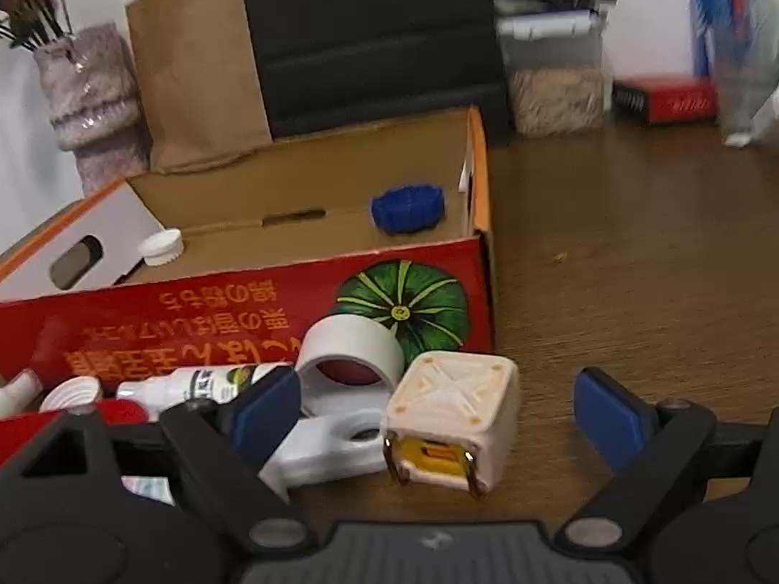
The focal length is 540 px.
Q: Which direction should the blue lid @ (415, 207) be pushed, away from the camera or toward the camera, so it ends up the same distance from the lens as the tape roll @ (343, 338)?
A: toward the camera
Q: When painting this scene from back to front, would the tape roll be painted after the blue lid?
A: yes
